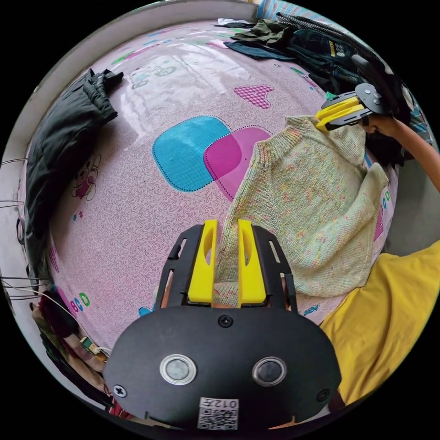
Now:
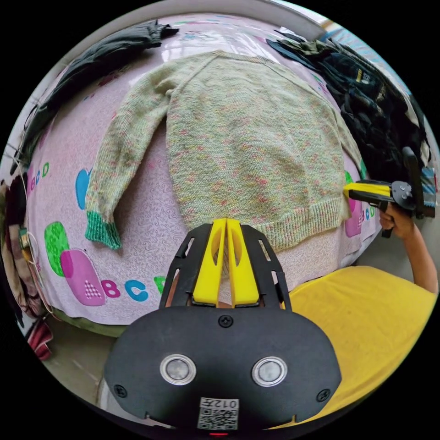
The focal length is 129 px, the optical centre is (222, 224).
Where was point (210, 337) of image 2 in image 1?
on the gripper
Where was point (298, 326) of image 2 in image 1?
on the gripper
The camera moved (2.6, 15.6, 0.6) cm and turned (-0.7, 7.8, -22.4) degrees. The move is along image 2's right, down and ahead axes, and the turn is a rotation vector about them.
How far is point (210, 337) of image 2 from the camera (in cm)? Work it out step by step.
Same point in image 1: it moves with the camera, so can't triangulate
Depth by eye ~ 4.0 cm
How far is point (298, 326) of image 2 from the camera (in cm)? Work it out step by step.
Same point in image 1: it moves with the camera, so can't triangulate
Depth by eye ~ 4.2 cm
